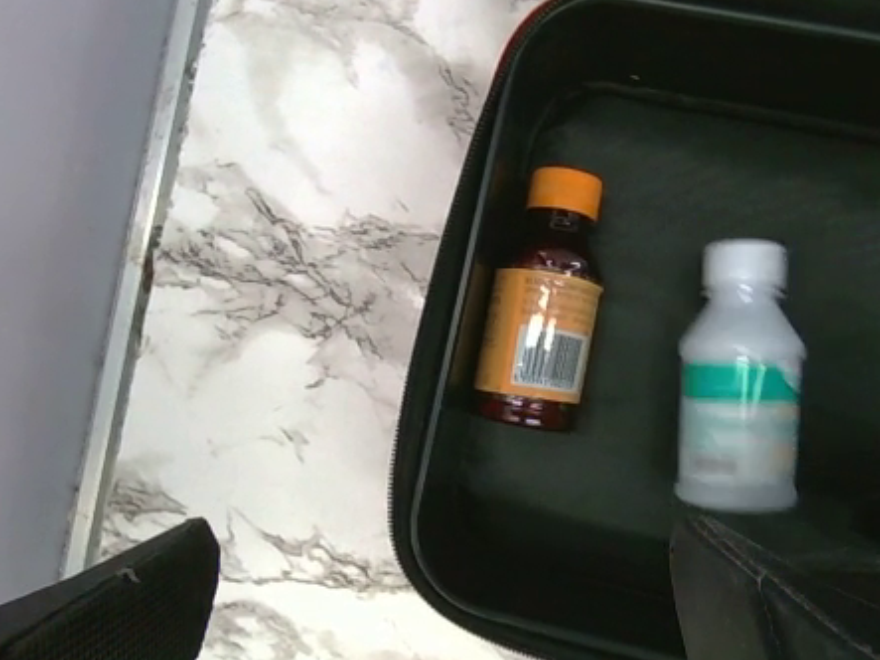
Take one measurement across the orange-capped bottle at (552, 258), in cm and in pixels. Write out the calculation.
Physical span: about 10.0 cm
Opposite edges: (521, 423), (570, 169)
Span in pixels = sqrt((570 - 521)^2 + (423 - 169)^2) = 259 px
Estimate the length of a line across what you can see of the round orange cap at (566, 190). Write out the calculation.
Physical span: about 2.8 cm
Opposite edges: (530, 184), (601, 197)
Span in pixels = sqrt((601 - 530)^2 + (197 - 184)^2) = 72 px
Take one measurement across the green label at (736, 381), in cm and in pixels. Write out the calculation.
Physical span: about 3.7 cm
Opposite edges: (684, 381), (787, 381)
Span in pixels = 787 - 684 = 103 px
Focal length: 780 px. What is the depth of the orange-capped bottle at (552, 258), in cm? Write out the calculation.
Distance from the camera = focal length * physical span / span in pixels = 780 * 10.0 / 259 = 30.1 cm
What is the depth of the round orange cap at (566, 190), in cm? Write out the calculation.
Distance from the camera = focal length * physical span / span in pixels = 780 * 2.8 / 72 = 30.3 cm
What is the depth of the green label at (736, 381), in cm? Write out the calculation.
Distance from the camera = focal length * physical span / span in pixels = 780 * 3.7 / 103 = 28.0 cm
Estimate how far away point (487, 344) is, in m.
0.306
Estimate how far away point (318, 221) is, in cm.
35.6
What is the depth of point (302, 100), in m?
0.352
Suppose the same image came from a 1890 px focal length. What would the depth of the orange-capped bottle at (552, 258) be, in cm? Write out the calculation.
Distance from the camera = focal length * physical span / span in pixels = 1890 * 10.0 / 259 = 73.0 cm
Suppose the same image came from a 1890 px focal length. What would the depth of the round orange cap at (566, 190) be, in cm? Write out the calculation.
Distance from the camera = focal length * physical span / span in pixels = 1890 * 2.8 / 72 = 73.5 cm
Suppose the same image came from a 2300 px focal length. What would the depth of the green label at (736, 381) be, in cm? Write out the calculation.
Distance from the camera = focal length * physical span / span in pixels = 2300 * 3.7 / 103 = 82.6 cm
